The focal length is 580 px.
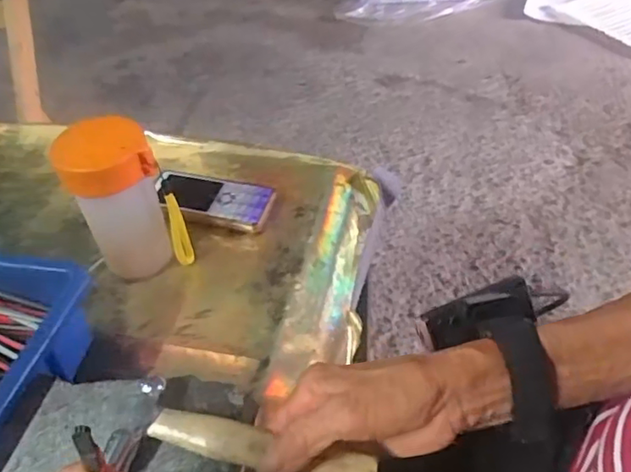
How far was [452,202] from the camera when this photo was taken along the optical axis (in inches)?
53.51

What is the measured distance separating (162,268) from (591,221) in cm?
106.3

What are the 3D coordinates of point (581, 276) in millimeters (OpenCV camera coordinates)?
(526, 80, 1184)

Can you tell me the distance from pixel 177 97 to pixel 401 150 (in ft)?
2.443

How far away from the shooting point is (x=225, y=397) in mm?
361

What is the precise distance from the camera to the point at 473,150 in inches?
58.95

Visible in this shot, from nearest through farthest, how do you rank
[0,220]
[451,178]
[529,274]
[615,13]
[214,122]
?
[0,220], [529,274], [451,178], [214,122], [615,13]

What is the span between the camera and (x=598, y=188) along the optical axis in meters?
1.356

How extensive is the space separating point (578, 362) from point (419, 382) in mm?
89

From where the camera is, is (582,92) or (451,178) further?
(582,92)

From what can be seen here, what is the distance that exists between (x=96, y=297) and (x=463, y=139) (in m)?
1.220

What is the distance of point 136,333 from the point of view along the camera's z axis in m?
0.466

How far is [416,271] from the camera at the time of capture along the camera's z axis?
1222mm

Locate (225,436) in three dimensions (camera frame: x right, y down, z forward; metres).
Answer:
(-0.051, 0.113, 0.326)

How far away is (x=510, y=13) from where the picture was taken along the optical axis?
198.2 cm

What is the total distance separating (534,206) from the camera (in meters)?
1.333

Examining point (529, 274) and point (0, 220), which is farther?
point (529, 274)

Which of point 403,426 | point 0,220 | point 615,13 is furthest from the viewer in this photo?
point 615,13

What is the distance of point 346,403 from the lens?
0.296m

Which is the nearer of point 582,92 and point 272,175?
point 272,175

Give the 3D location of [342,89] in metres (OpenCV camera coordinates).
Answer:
(0.080, -0.443, 1.766)

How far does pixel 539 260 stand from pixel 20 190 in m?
0.990

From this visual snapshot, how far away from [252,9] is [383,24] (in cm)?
49.5
